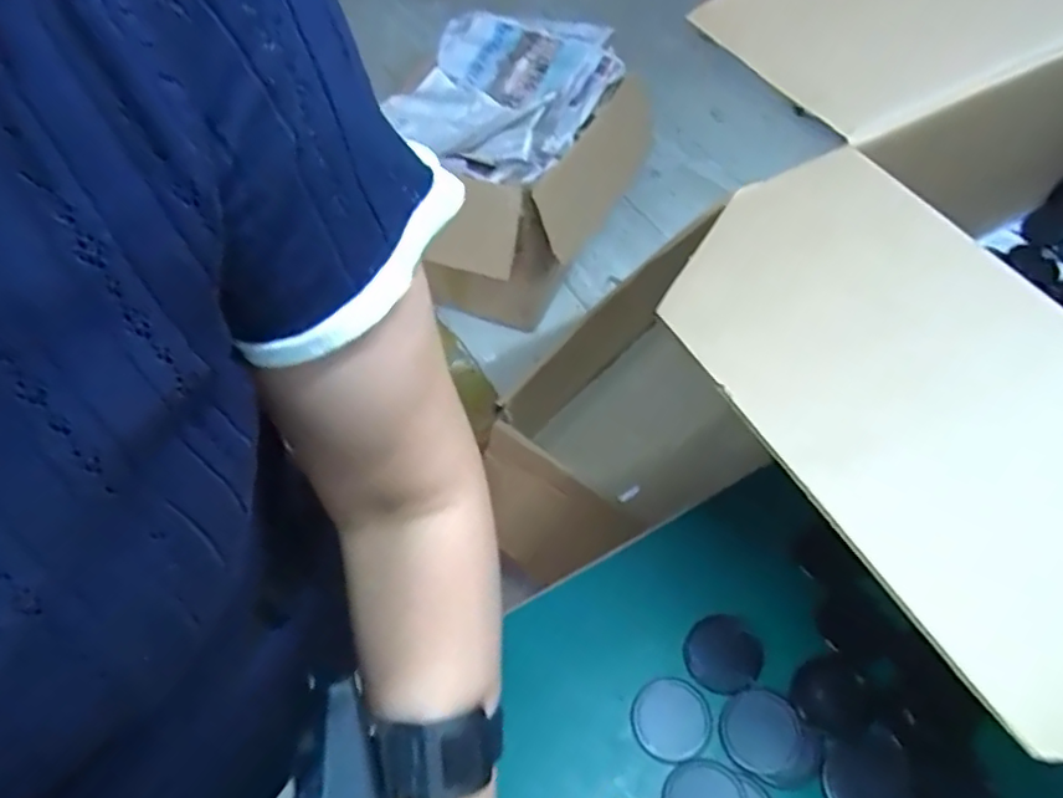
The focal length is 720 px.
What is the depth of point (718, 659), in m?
0.491
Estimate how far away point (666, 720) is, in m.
0.471
